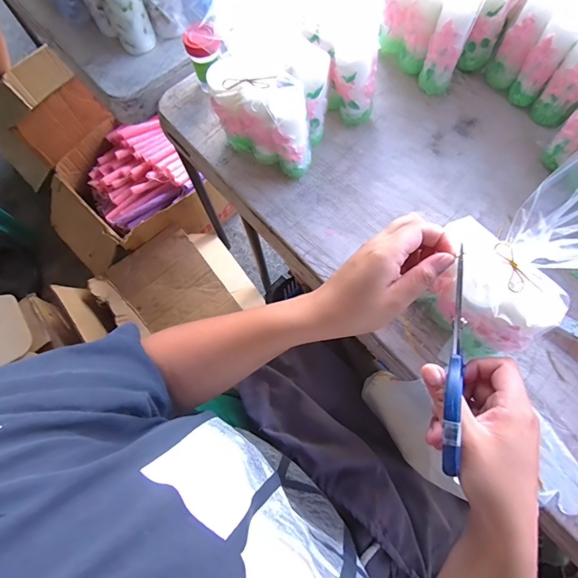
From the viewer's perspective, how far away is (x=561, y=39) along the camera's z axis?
1.318ft

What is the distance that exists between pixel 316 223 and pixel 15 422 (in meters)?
0.337

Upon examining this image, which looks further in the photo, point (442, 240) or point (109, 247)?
point (109, 247)

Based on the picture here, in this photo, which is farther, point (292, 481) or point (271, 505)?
point (292, 481)

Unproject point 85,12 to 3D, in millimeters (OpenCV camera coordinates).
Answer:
(-302, -410, 544)

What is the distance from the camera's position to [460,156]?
0.464 metres

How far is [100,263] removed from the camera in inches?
38.11

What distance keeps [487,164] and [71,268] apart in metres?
1.183

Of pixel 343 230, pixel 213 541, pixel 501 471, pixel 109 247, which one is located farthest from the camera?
pixel 109 247

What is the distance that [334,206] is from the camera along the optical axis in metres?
0.444

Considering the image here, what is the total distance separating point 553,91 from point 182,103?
46.5 centimetres

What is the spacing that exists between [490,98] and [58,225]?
107.6 cm

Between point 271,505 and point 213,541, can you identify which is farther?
point 271,505

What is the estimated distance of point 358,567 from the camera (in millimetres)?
283

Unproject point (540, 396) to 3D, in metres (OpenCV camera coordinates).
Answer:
(0.254, 0.108, 0.370)

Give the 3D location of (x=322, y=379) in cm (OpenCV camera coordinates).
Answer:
(5.5, 15.0, 60.5)

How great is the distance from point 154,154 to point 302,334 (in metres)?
0.919

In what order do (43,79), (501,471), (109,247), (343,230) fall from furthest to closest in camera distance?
(43,79)
(109,247)
(343,230)
(501,471)

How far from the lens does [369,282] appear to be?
11.07 inches

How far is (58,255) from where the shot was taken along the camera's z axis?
1.180m

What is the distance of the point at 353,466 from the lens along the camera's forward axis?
1.653 feet

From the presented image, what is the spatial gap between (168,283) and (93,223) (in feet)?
0.853

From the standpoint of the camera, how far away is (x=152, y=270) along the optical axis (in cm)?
95.7
